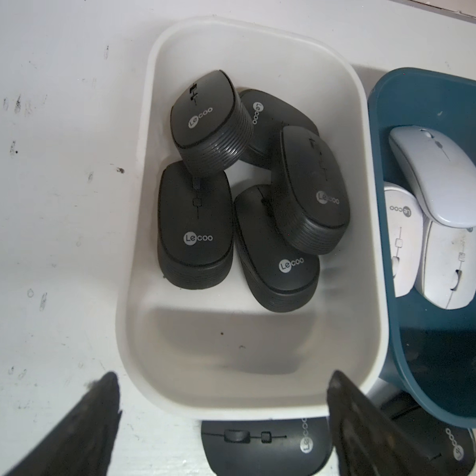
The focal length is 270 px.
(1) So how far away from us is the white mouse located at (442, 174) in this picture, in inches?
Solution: 8.9 in
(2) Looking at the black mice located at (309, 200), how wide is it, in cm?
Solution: 5.3 cm
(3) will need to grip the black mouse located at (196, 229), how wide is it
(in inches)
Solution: 2.2 in
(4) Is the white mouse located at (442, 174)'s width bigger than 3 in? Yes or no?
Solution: no
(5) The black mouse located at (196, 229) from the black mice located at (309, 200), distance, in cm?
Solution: 8.1 cm
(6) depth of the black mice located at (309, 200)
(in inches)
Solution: 7.1 in
